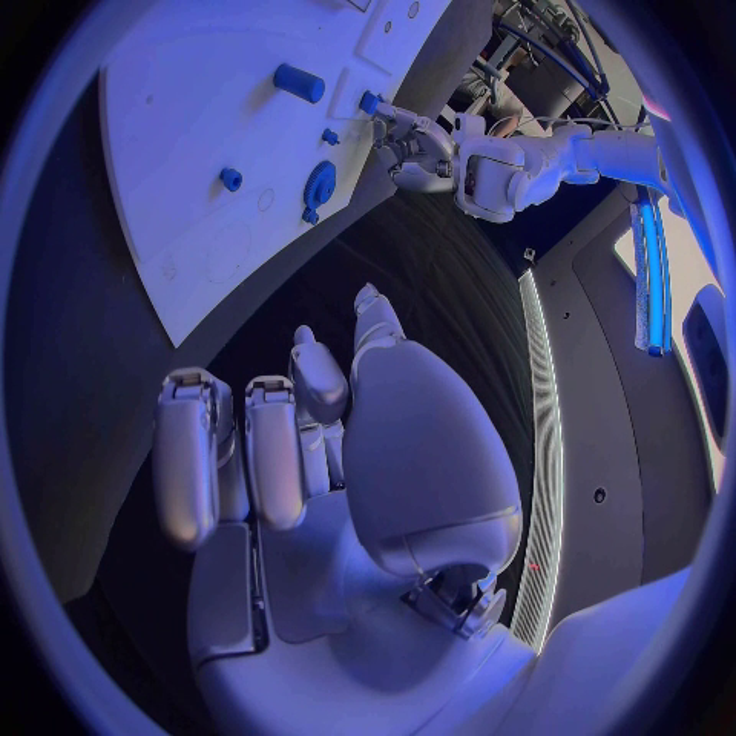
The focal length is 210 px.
How far off is the spot at (348, 170) from whoever took this picture? Answer: The camera is 30.0 cm from the spot at (348, 170).
The spot at (338, 190) — depth? Answer: The depth is 32.1 cm.
How far is the spot at (244, 344) from where the picture was taken? Answer: The depth is 33.0 cm.
Is the distance from the camera to the spot at (220, 308) greater than the distance to the spot at (253, 200)? Answer: Yes
